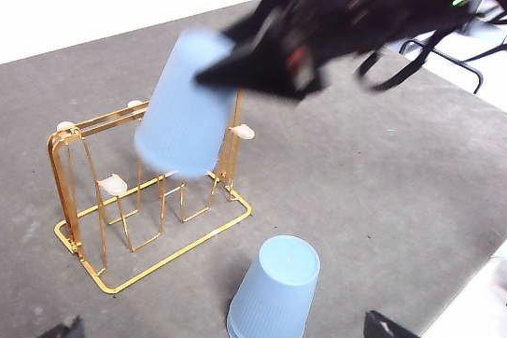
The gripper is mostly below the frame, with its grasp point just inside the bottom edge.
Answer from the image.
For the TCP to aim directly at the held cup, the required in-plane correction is 3.2 centimetres left and 4.5 centimetres up.
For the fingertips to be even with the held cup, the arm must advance 21.6 centimetres.
